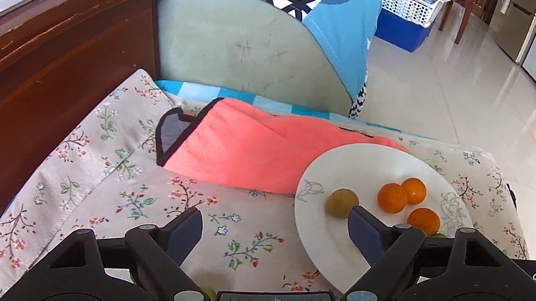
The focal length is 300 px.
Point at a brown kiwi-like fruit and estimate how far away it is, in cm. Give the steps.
Position in the image: (343, 200)
Edges: (330, 215), (352, 191)
Span in pixels = √((352 − 330)² + (215 − 191)²) = 33 px
Actual span ≈ 3.0 cm
Depth = focal length × actual span / span in pixels = 300 × 3.0 / 33 = 27.3 cm
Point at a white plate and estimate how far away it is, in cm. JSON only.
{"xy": [360, 168], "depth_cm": 32.6}
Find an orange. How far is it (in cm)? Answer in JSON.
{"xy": [391, 196], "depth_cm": 27.9}
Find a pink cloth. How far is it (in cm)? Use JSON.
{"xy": [241, 146], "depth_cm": 30.8}
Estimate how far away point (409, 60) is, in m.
1.52
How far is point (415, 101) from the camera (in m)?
1.18
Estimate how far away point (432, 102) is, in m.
1.20
